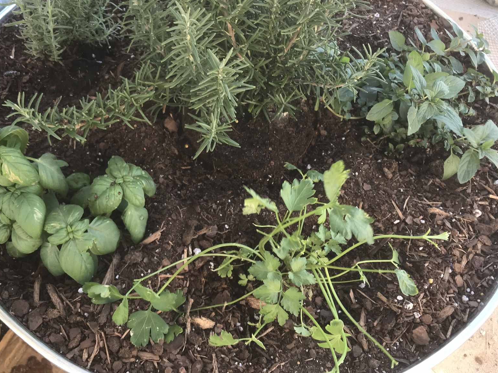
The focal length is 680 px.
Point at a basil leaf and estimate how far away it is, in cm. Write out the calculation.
Position in the image: (29, 213)
Edge pixels: (23, 193), (38, 238)
Size in pixels = √((38 − 23)² + (238 − 193)²) = 47 px
Real size ≈ 4.8 cm
Distance = focal length × real size ÷ size in pixels = 680 × 4.8 ÷ 47 = 69.4 cm
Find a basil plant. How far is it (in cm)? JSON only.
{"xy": [41, 206], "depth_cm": 70.6}
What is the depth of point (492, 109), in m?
0.87
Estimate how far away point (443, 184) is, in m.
0.84
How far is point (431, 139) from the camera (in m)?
0.85
